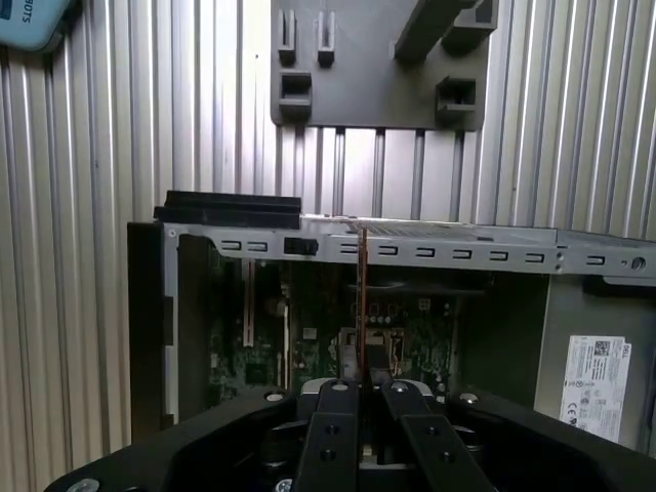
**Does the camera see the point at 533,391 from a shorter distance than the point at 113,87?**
yes

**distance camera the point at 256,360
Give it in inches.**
16.1

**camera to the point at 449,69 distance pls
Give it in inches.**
15.0

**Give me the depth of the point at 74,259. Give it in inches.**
15.8

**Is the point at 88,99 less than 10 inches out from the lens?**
no

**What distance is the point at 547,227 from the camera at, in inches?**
16.0

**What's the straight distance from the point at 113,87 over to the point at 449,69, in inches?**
12.6

